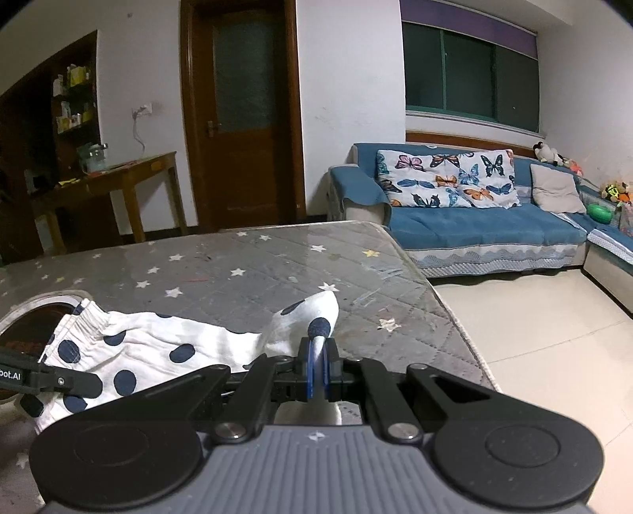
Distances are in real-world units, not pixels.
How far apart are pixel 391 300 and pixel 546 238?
1.802 m

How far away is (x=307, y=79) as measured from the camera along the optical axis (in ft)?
5.735

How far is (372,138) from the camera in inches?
78.22

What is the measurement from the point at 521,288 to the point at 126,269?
1912 mm

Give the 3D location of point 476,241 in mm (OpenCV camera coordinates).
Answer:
(874, -179, 1426)

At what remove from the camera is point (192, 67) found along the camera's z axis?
64.27 inches

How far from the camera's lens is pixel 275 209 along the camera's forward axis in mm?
2401

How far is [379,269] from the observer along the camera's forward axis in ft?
1.331

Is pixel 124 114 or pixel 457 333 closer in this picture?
pixel 457 333

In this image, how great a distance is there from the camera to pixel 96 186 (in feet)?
4.165

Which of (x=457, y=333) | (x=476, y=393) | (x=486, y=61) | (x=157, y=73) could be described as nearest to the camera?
(x=476, y=393)

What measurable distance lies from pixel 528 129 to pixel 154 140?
3.840 m

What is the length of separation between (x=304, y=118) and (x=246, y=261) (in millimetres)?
1816

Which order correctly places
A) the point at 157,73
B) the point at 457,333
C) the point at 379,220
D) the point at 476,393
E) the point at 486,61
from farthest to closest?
the point at 486,61
the point at 157,73
the point at 379,220
the point at 457,333
the point at 476,393

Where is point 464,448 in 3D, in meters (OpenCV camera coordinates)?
(0.029, 0.033, 0.044)

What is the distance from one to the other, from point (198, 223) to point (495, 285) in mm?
2198

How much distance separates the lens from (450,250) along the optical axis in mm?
1439

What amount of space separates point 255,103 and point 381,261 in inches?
84.60

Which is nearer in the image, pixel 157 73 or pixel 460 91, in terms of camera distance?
pixel 157 73

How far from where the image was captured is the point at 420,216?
156.1 cm

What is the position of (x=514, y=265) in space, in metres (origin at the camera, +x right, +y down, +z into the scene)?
(1.217, -0.056, 1.503)

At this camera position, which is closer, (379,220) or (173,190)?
(379,220)

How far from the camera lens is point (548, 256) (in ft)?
4.893
